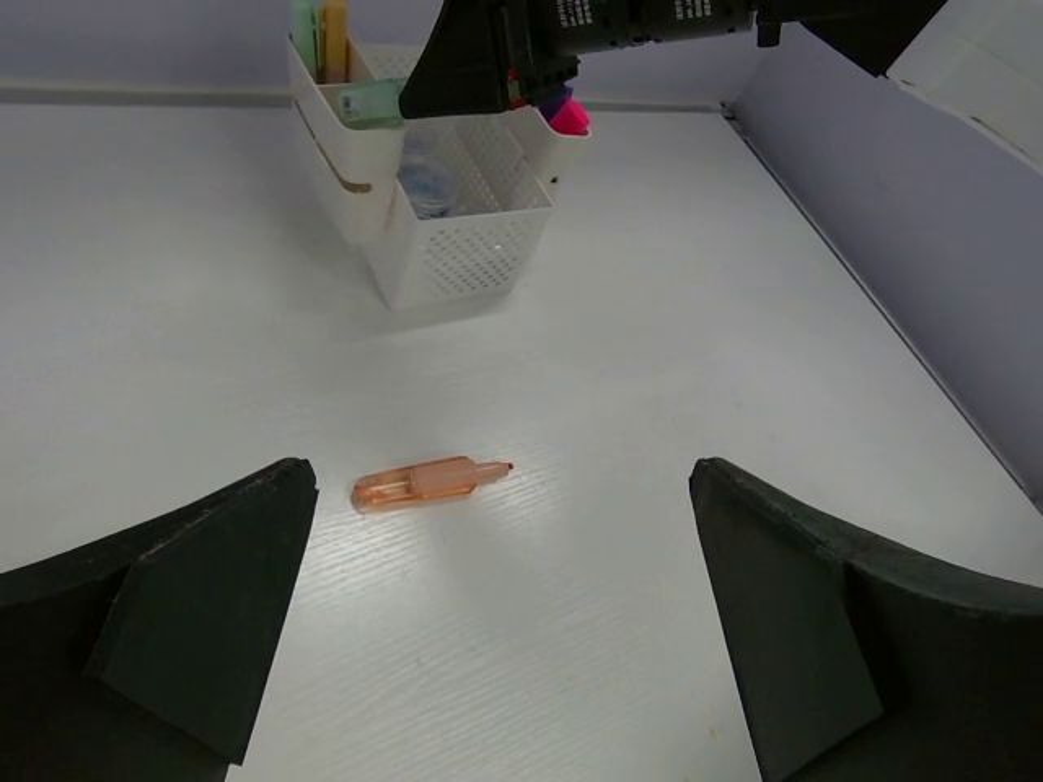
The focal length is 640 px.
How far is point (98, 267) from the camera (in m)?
0.439
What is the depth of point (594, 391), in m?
0.543
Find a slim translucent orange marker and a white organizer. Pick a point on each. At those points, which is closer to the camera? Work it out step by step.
Slim translucent orange marker: pixel (388, 489), depth: about 42.2 cm
White organizer: pixel (509, 162), depth: about 52.6 cm
Depths: 42.2 < 52.6
Closer: slim translucent orange marker
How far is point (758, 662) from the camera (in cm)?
11.0
